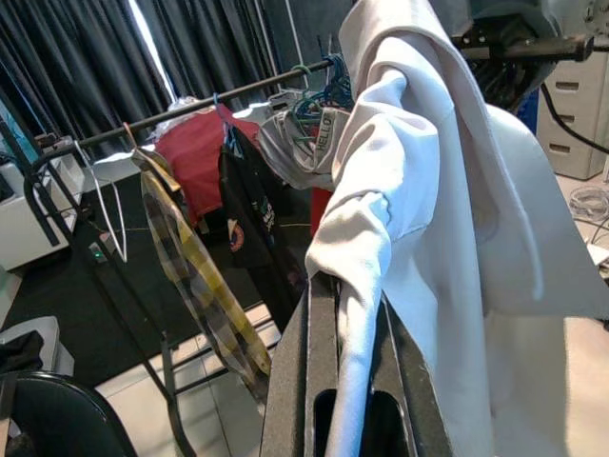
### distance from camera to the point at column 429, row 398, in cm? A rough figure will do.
7 cm

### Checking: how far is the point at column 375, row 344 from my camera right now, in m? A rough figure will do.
0.07 m

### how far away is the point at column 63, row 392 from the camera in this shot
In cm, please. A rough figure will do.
51 cm

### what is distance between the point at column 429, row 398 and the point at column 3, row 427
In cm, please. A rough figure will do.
59 cm

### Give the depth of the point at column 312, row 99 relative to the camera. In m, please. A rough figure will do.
0.92 m

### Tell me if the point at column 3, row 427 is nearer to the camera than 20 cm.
nope

